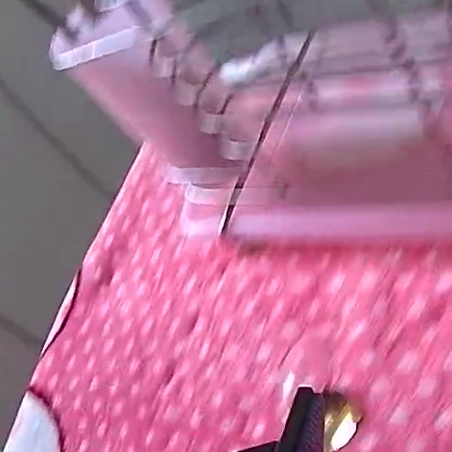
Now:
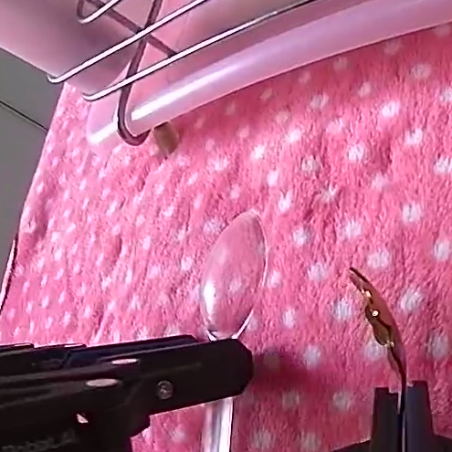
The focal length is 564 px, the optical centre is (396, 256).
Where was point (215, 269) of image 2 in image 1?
[292, 365]
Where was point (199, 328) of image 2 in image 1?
[274, 407]
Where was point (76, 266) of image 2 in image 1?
[147, 324]
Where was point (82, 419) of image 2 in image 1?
moved
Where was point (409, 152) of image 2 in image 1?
out of view
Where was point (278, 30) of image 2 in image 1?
[381, 206]
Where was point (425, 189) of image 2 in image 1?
out of view
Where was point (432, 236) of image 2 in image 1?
out of view
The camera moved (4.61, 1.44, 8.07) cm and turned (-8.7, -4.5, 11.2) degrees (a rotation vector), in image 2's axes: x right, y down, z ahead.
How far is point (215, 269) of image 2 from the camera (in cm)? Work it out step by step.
Match in image 1: (292, 365)
Lens distortion: too large to triangulate
Depth by eye ≈ 21.0 cm
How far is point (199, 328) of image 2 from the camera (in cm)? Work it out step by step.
Match in image 1: (274, 407)
Lens distortion: too large to triangulate
Depth by eye ≈ 20.2 cm
